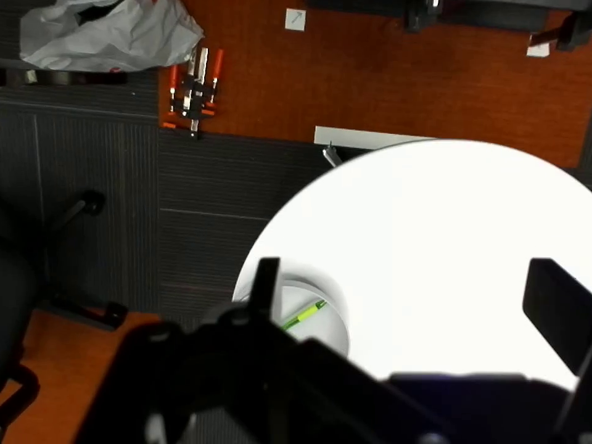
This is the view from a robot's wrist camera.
Which lies at a shorter distance from the camera: the spot at pixel [158, 103] or the spot at pixel [582, 342]?
The spot at pixel [582, 342].
Along the viewing direction, how far away is the spot at pixel [190, 63]?
It's 1.24 metres away.
Which one is closer up, the spot at pixel [238, 164] or the spot at pixel [423, 148]?
Closer: the spot at pixel [423, 148]
What's the camera depth reading for the spot at pixel [497, 312]?
It's about 0.64 metres away.
The spot at pixel [423, 71] is how far from the camera?
It's roughly 1.27 metres from the lens.
